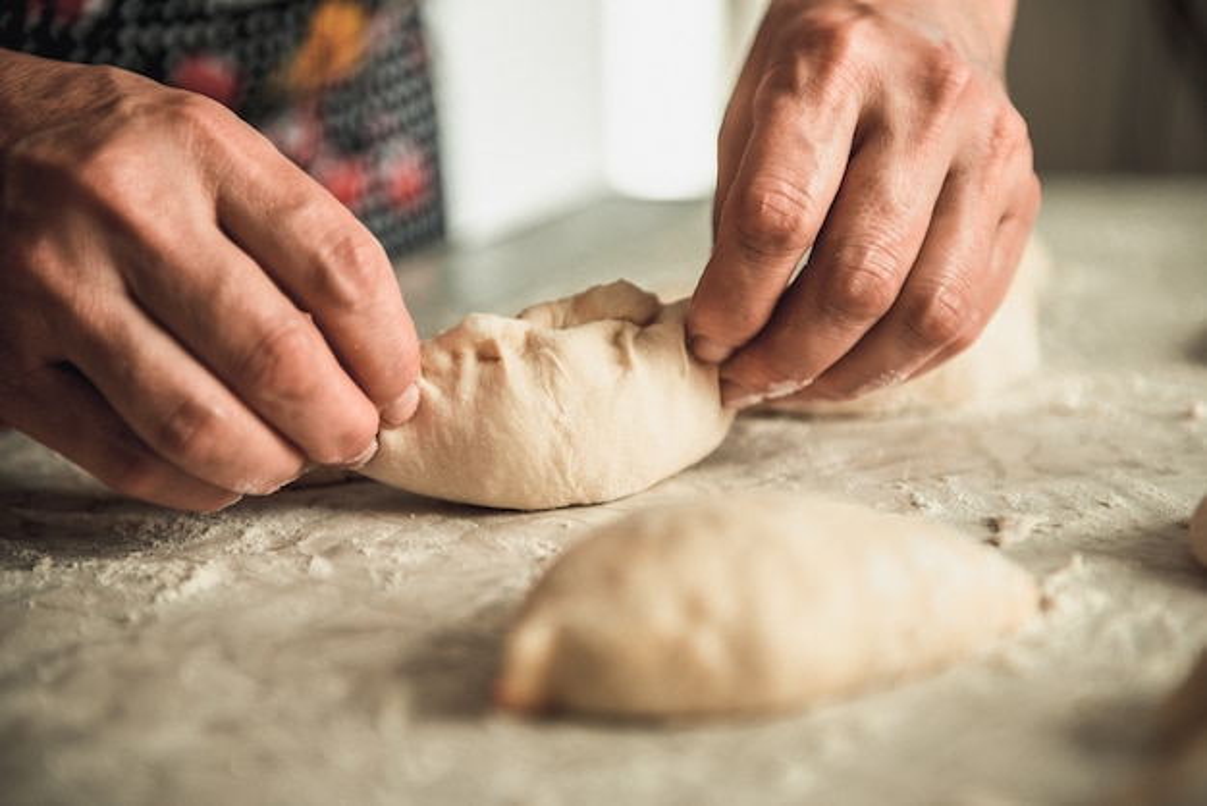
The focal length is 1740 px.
Q: What's the physical length of the raw dough at [754, 610], in millimeters?
A: ~123 millimetres
Q: If I'm looking through this camera, how far away is the raw dough at [754, 610], in millimeters?
A: ~402 millimetres
